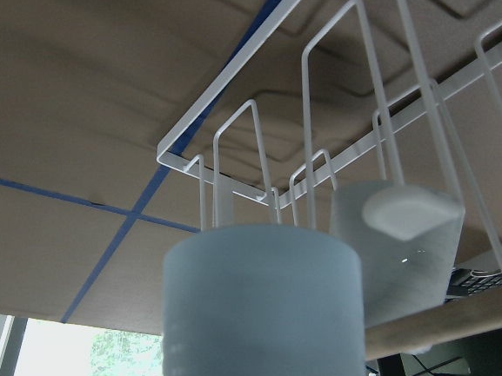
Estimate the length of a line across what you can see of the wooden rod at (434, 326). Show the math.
Actual size ~ 1.3 cm
Edge pixels: (430, 309), (439, 343)
Apparent size = sqrt((439 - 430)**2 + (343 - 309)**2) = 35 px
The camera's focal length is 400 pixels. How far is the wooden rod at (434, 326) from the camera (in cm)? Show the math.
Depth = focal length * actual size / apparent size = 400 * 1.3 / 35 = 14.9 cm
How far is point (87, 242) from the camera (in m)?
0.453
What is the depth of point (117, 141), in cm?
31.5
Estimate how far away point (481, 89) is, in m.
0.275
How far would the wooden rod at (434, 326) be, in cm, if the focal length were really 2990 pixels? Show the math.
Depth = focal length * actual size / apparent size = 2990 * 1.3 / 35 = 111.1 cm
